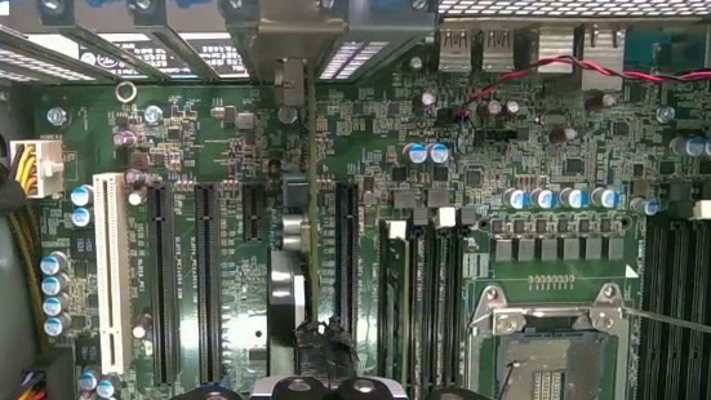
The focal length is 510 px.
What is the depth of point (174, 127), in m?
0.22
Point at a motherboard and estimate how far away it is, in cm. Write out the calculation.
Position in the image: (474, 248)
Edge pixels: (43, 235), (644, 252)
Apparent size = √((644 - 43)² + (252 - 235)²) = 601 px
Actual size ≈ 27.3 cm
Depth = focal length × actual size / apparent size = 510 × 27.3 / 601 = 23.2 cm
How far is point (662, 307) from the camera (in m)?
0.23
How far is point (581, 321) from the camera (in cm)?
23.4
